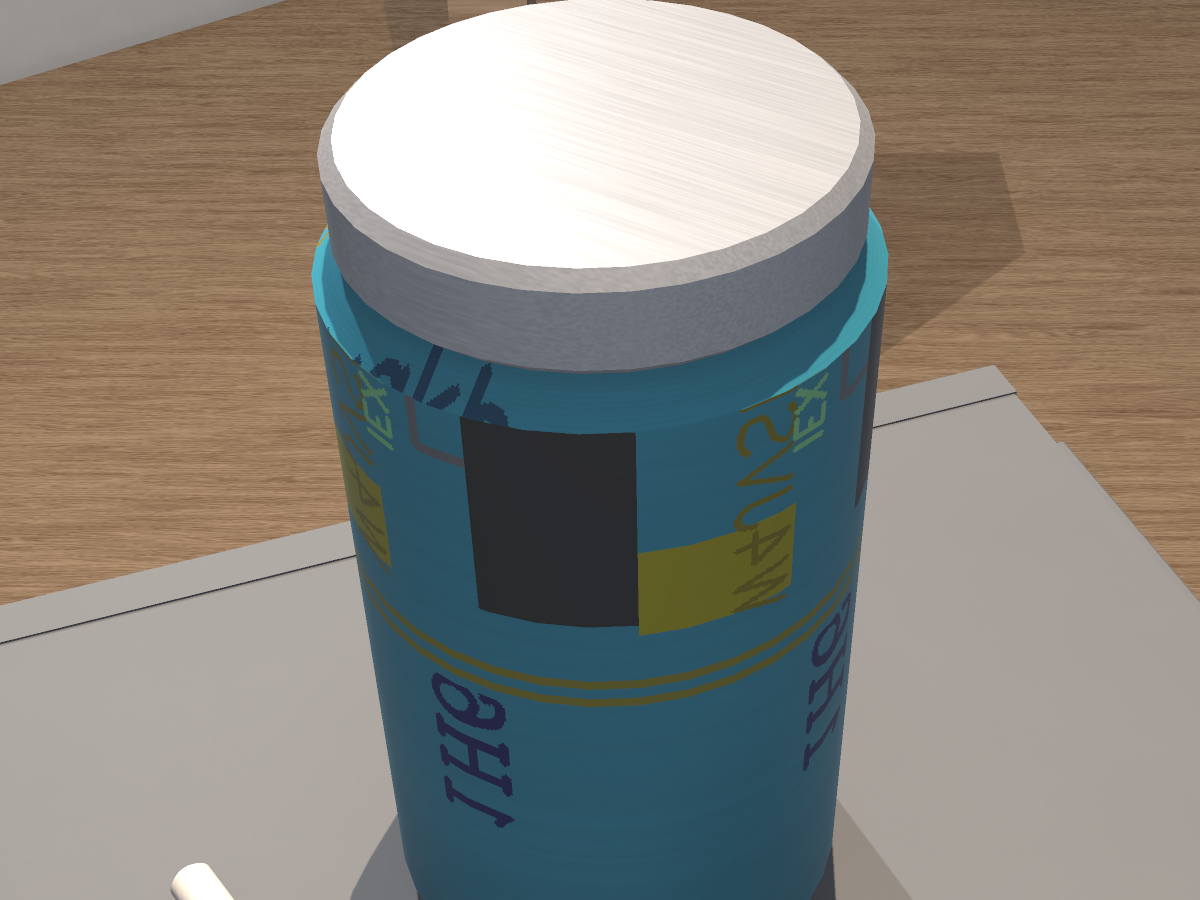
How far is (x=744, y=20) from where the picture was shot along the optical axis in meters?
0.241

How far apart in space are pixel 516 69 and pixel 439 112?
0.014 m

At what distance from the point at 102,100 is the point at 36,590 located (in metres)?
1.284

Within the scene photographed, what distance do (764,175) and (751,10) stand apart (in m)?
3.322

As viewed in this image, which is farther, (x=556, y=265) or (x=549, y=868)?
(x=549, y=868)

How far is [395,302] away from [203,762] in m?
0.151

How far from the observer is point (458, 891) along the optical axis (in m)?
0.280

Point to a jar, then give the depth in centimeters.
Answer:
(605, 442), 20.6 centimeters

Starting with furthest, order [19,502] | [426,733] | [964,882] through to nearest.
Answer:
[19,502]
[964,882]
[426,733]

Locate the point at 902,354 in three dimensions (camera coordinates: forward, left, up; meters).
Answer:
(2.570, -0.444, 0.140)

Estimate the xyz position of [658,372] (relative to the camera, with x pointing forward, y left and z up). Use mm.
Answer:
(206, -7, 9)

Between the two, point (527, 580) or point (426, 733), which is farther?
point (426, 733)

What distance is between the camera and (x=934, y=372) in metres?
2.536

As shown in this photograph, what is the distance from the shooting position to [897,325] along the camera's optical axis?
2.625 metres

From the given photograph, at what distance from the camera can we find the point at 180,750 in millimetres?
331

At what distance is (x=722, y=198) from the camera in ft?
0.677

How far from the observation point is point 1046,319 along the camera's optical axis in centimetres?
262.6

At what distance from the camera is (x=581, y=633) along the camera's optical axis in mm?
227
